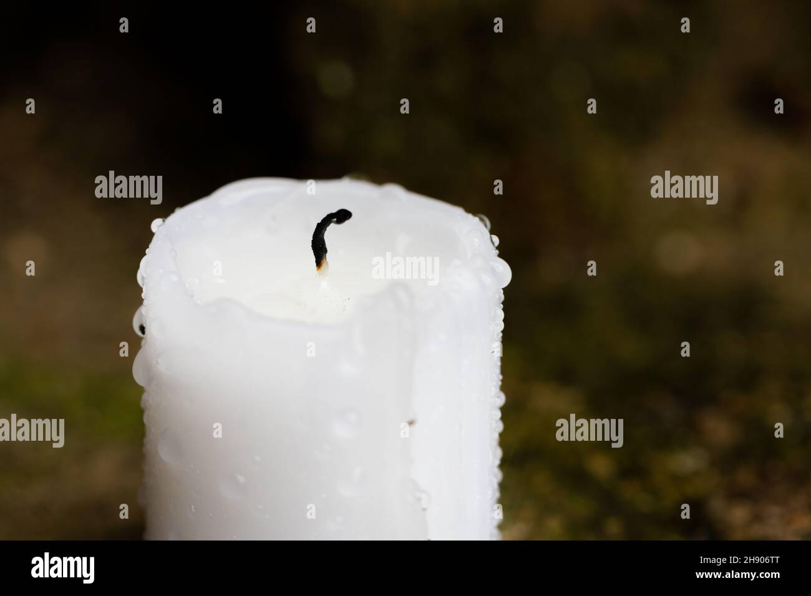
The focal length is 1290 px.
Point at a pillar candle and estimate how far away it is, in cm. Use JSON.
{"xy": [321, 366], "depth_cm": 19.1}
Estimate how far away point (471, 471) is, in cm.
20.7
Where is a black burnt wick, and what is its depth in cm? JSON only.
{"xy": [319, 236], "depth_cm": 20.7}
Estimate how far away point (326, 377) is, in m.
0.191
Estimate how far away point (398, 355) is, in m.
0.193
